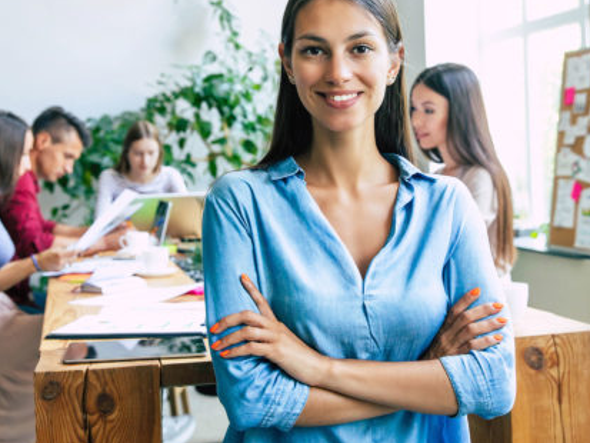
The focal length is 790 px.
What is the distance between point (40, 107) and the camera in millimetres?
4888

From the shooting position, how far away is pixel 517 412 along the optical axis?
136 centimetres

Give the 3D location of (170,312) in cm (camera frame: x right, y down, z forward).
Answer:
(-29, 21, 183)

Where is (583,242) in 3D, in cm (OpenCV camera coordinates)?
(121, 9, 323)

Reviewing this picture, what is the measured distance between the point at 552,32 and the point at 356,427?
136 inches

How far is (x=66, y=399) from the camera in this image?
4.37ft

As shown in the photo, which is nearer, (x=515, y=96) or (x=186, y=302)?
(x=186, y=302)

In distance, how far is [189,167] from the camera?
5030 mm

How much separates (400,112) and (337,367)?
18.7 inches

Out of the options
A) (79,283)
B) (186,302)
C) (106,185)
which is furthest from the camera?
(106,185)

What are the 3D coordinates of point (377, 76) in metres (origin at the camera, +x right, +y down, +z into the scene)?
(0.13, -0.22, 1.21)

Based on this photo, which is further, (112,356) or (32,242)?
(32,242)

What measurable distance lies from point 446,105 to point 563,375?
1.28m

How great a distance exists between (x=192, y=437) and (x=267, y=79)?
238 centimetres

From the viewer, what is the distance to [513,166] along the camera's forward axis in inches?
179

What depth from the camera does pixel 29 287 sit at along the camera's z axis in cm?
300

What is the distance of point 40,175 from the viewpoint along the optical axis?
154 inches

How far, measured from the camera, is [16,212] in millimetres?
3021

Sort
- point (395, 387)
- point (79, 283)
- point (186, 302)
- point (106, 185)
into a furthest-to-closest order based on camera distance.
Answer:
point (106, 185)
point (79, 283)
point (186, 302)
point (395, 387)

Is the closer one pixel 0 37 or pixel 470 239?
pixel 470 239

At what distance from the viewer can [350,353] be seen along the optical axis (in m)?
1.18

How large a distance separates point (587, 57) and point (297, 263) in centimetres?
251

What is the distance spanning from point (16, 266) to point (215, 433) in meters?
1.51
